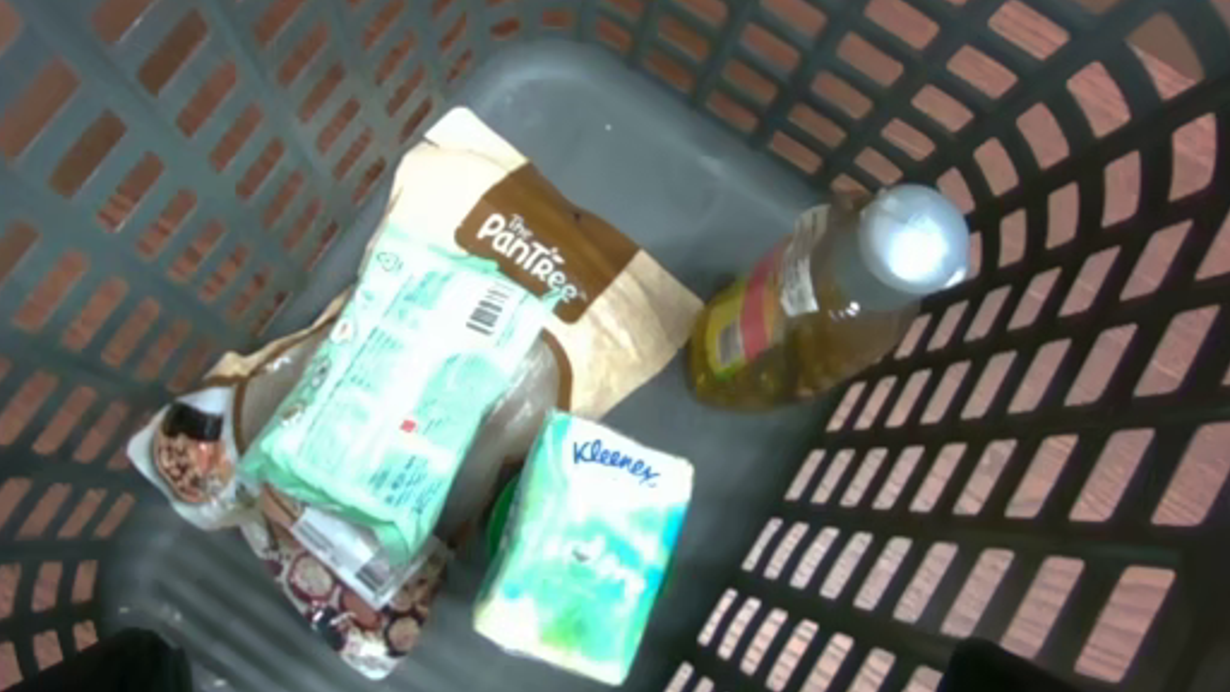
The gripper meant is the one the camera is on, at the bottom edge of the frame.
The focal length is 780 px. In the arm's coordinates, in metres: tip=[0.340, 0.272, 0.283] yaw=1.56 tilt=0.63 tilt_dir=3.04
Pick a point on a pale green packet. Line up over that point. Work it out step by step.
Pale green packet: pixel (359, 448)
Where the gripper would land: (508, 587)
Offset right in the picture ≈ -0.057 m
Offset up in the picture ≈ 0.047 m
Picture right, in the arm's axes = (cos(yaw), sin(yaw)) = (cos(1.56), sin(1.56)) = (0.011, 1.000)
Picture up, in the arm's axes = (-sin(yaw), cos(yaw)) = (-1.000, 0.011)
Move = offset right × picture right + offset up × picture up = -0.057 × (0.011, 1.000) + 0.047 × (-1.000, 0.011) = (-0.048, -0.056) m
Target = tip + move = (0.340, 0.272) + (-0.048, -0.056) = (0.292, 0.216) m
Length of the move = √((-0.048)² + (-0.056)²) = 0.074 m
Lined up before the move (within 0.02 m)? 0.074 ≥ 0.02, so no
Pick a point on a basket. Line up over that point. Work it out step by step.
Basket: pixel (92, 142)
Where the gripper would land: (508, 587)
Offset right in the picture ≈ -0.113 m
Offset up in the picture ≈ 0.117 m
Picture right, in the arm's axes = (cos(yaw), sin(yaw)) = (cos(1.56), sin(1.56)) = (0.011, 1.000)
Picture up, in the arm's axes = (-sin(yaw), cos(yaw)) = (-1.000, 0.011)
Move = offset right × picture right + offset up × picture up = -0.113 × (0.011, 1.000) + 0.117 × (-1.000, 0.011) = (-0.118, -0.112) m
Target = tip + move = (0.340, 0.272) + (-0.118, -0.112) = (0.222, 0.160) m
Length of the move = √((-0.118)² + (-0.112)²) = 0.163 m
Lined up before the move (within 0.02 m)? 0.163 ≥ 0.02, so no
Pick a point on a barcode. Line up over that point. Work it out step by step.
Barcode: pixel (486, 313)
Where the gripper would land: (508, 587)
Offset right in the picture ≈ -0.009 m
Offset up in the picture ≈ 0.105 m
Picture right, in the arm's axes = (cos(yaw), sin(yaw)) = (cos(1.56), sin(1.56)) = (0.011, 1.000)
Picture up, in the arm's axes = (-sin(yaw), cos(yaw)) = (-1.000, 0.011)
Move = offset right × picture right + offset up × picture up = -0.009 × (0.011, 1.000) + 0.105 × (-1.000, 0.011) = (-0.105, -0.008) m
Target = tip + move = (0.340, 0.272) + (-0.105, -0.008) = (0.235, 0.264) m
Length of the move = √((-0.105)² + (-0.008)²) = 0.105 m
Lined up before the move (within 0.02 m)? 0.105 ≥ 0.02, so no
